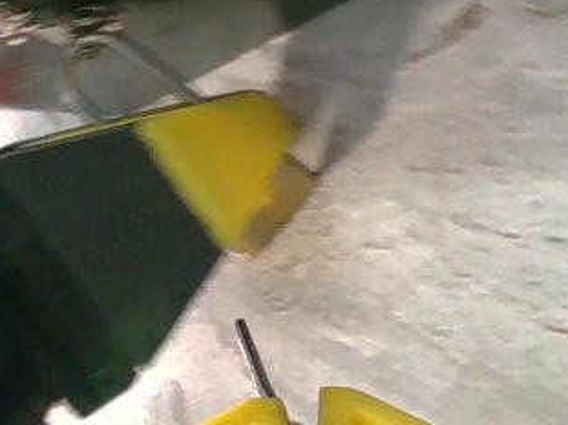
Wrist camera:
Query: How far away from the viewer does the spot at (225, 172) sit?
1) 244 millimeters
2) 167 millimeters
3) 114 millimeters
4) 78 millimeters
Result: 2)
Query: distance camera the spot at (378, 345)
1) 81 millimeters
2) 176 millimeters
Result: 2)
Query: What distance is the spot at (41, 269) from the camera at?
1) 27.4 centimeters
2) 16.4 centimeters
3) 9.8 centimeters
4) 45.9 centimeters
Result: 2)
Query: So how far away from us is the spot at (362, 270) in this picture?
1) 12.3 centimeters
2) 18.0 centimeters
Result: 2)
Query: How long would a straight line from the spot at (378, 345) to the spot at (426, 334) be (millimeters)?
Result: 17 millimeters.
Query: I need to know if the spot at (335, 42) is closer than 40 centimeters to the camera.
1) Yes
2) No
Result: 1)
